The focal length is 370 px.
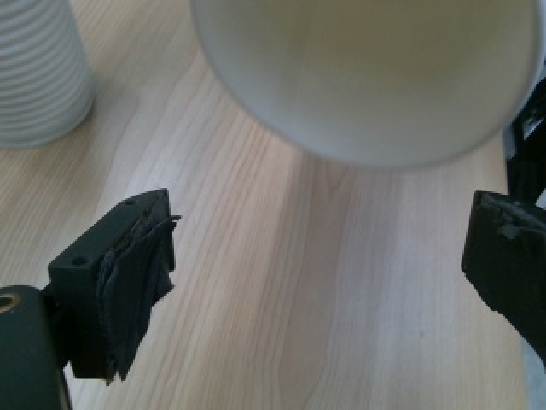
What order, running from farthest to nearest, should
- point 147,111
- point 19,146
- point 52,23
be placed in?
point 147,111 → point 19,146 → point 52,23

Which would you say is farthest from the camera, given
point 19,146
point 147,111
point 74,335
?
point 147,111

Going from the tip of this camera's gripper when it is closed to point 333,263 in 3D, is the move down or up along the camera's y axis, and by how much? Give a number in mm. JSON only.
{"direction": "down", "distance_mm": 26}

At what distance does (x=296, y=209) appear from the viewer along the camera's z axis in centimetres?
21.3

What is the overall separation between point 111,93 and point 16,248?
0.10 m

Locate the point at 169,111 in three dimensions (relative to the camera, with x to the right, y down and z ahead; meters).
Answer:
(-0.062, -0.056, 0.225)

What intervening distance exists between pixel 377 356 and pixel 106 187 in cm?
16.5

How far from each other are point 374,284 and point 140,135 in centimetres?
15.6

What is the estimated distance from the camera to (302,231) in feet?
0.68

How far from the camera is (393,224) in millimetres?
223

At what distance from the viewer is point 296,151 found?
232 millimetres

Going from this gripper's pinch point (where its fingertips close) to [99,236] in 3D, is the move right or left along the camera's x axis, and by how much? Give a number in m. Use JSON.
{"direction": "left", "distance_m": 0.048}

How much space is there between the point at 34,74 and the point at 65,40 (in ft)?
0.07

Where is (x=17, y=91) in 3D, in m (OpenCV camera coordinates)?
(-0.113, -0.050, 0.165)

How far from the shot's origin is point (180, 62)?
24.4cm

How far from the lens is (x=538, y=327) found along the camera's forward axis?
0.07 m

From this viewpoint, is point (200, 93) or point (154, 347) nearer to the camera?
point (154, 347)

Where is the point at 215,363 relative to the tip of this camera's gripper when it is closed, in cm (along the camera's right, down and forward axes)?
(-3.9, 6.6, 5.6)

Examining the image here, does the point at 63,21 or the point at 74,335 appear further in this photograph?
the point at 63,21

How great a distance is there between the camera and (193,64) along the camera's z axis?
0.25m

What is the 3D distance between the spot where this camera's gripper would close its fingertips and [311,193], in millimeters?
109

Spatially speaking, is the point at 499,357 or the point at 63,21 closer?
the point at 63,21

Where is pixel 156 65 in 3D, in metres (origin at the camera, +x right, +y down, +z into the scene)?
(-0.075, -0.090, 0.238)

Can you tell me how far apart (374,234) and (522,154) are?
23.4 cm

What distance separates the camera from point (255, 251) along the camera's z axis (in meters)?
0.20

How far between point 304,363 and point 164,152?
13.5 cm

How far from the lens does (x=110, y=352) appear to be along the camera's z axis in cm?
7.0
